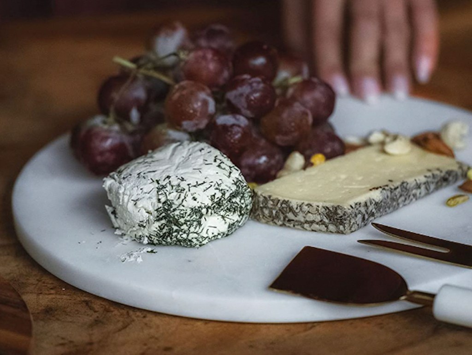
How wide is the herb-crusted goat cheese from the gripper's point of view?
A: 30 mm
B: 58 mm
B
Not the length, the width: how wide is the single red grape located at column 103, row 144?
A: 15 mm
B: 27 mm
C: 8 mm
B
If I drew a straight line from the red grape cluster located at column 210, row 105 to the herb-crusted goat cheese located at column 178, row 196, how long would it be?
A: 183 mm
B: 67 mm
C: 111 mm
D: 41 mm
B
